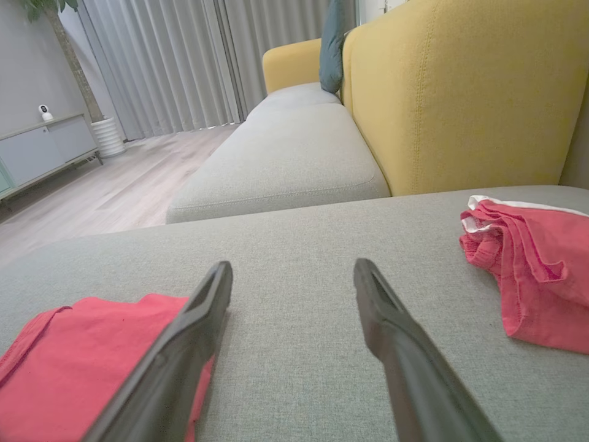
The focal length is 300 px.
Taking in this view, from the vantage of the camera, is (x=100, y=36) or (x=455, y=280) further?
(x=100, y=36)

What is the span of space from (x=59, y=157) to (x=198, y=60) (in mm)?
1857

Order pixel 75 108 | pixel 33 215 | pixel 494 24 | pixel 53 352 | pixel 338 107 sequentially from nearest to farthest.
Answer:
pixel 53 352, pixel 494 24, pixel 338 107, pixel 33 215, pixel 75 108

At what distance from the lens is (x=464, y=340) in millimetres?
243

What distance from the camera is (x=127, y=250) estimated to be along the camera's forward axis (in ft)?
1.57

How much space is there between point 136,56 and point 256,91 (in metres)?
1.42

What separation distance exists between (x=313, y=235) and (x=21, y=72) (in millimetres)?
3454

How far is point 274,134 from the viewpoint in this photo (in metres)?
1.11

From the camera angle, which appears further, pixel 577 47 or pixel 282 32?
pixel 282 32

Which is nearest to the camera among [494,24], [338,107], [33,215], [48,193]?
[494,24]

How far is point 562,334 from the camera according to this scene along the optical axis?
0.719ft

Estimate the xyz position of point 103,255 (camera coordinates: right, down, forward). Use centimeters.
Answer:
(-31.3, 5.6, 48.4)

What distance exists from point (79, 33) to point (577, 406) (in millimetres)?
4676

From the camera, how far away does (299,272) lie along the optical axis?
1.133 feet

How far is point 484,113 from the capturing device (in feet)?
1.75

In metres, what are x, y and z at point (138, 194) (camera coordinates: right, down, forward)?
(-1.022, -0.174, 1.971)

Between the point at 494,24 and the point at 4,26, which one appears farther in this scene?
the point at 4,26

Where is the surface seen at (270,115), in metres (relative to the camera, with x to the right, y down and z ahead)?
(-0.115, -0.505, 1.498)

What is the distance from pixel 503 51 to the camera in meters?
0.49

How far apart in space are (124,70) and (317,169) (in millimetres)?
3883

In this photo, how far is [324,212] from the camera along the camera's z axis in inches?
19.45

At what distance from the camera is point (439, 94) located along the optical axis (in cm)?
53.5

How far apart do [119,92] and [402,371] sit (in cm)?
451.2
